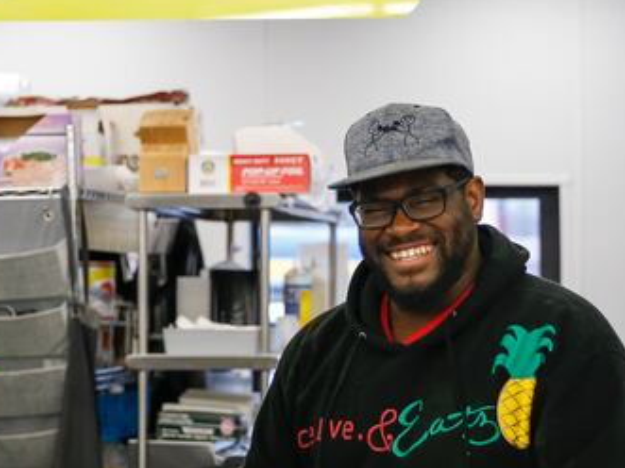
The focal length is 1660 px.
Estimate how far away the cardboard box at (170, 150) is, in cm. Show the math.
Edges: (168, 107), (167, 194)
Physical span: about 29.1 cm
Span in the image = sqrt((168 - 167)^2 + (194 - 107)^2) = 87 px
Depth = focal length * physical span / span in the image = 1660 * 29.1 / 87 = 555.2 cm
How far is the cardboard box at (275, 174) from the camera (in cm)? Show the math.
Edges: (228, 174), (312, 174)
Physical span: about 27.6 cm
Span in the image = 312 - 228 = 84 px
Depth = focal length * physical span / span in the image = 1660 * 27.6 / 84 = 545.4 cm
